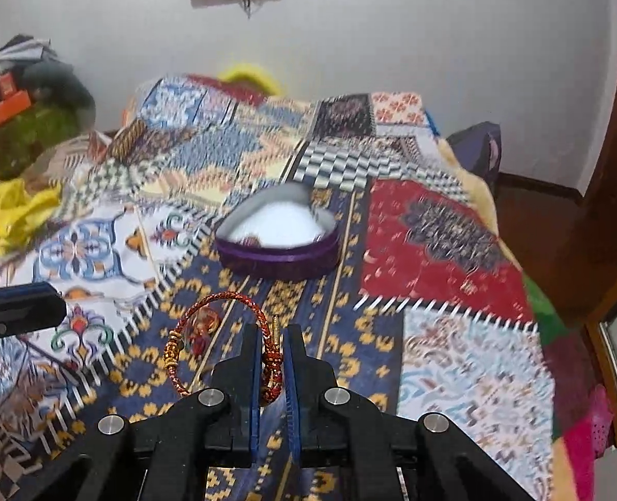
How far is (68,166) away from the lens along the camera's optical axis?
33.36 inches

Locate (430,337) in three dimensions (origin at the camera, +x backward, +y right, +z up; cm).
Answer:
(-19.7, 8.2, -5.7)

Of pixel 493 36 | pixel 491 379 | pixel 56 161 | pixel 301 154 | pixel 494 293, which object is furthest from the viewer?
pixel 493 36

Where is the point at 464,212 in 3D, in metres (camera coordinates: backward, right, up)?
(-0.349, 0.188, 0.046)

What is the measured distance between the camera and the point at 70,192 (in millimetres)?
599

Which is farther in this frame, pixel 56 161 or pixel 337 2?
pixel 337 2

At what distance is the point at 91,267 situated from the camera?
239 mm

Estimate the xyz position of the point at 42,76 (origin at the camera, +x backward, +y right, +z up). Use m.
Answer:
(-1.002, -1.292, 0.905)

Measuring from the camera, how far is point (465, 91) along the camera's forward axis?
4.223 ft

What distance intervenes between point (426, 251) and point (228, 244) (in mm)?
169

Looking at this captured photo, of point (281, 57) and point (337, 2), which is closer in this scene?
point (337, 2)

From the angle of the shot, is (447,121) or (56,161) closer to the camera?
(56,161)

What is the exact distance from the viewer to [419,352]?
7.43 inches

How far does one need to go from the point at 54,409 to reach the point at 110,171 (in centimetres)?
49.3

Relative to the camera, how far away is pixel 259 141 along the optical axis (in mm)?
414

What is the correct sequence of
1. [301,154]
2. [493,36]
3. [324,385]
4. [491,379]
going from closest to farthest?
[324,385] < [491,379] < [301,154] < [493,36]

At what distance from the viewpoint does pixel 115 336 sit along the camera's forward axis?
19.1cm

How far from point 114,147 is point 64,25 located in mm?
1410

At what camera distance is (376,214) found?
312 mm

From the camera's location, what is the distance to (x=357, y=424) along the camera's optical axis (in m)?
0.070

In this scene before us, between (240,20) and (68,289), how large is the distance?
1.420 metres

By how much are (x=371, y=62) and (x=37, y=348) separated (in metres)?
1.513

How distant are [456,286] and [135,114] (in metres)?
0.708
